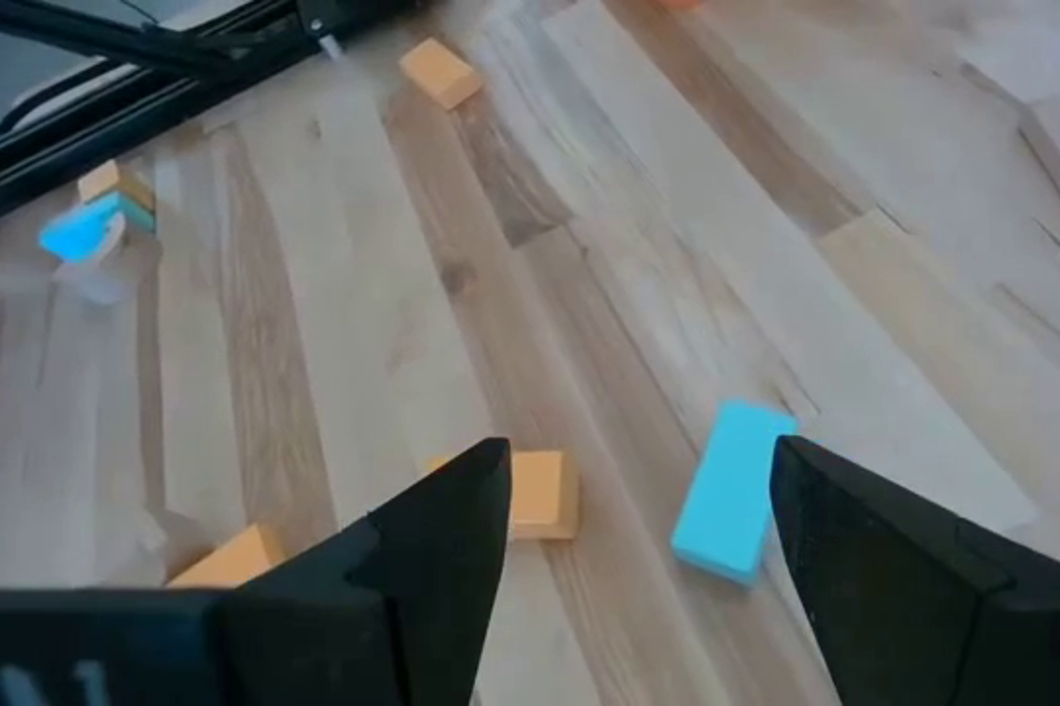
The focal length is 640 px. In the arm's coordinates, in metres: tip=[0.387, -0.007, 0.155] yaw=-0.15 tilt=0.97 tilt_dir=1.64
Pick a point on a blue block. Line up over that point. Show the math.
Blue block: at (729, 493)
Where the gripper would land: (734, 628)
Gap right in the picture ≈ 0.006 m
Gap up in the picture ≈ 0.040 m
Picture right, in the arm's axes = (cos(yaw), sin(yaw)) = (cos(-0.15), sin(-0.15)) = (0.989, -0.149)
Picture up, in the arm's axes = (-sin(yaw), cos(yaw)) = (0.149, 0.989)
Move = gap right * picture right + gap up * picture up = 0.006 * (0.989, -0.149) + 0.040 * (0.149, 0.989) = (0.012, 0.039) m
Target = tip + move = (0.387, -0.007) + (0.012, 0.039) = (0.399, 0.032) m
Length of the move = sqrt(0.012^2 + 0.039^2) = 0.041 m
Lined up to begin with (within 0.02 m)? 0.041 >= 0.02, so no
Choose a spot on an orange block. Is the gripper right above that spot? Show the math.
Orange block: at (536, 493)
Where the gripper would land: (734, 628)
Gap right in the picture ≈ -0.068 m
Gap up in the picture ≈ 0.047 m
Picture right, in the arm's axes = (cos(yaw), sin(yaw)) = (cos(-0.15), sin(-0.15)) = (0.989, -0.149)
Picture up, in the arm's axes = (-sin(yaw), cos(yaw)) = (0.149, 0.989)
Move = gap right * picture right + gap up * picture up = -0.068 * (0.989, -0.149) + 0.047 * (0.149, 0.989) = (-0.060, 0.057) m
Target = tip + move = (0.387, -0.007) + (-0.060, 0.057) = (0.327, 0.050) m
Length of the move = sqrt((-0.060)^2 + 0.057^2) = 0.083 m
Lined up (within 0.02 m)? 0.083 >= 0.02, so no
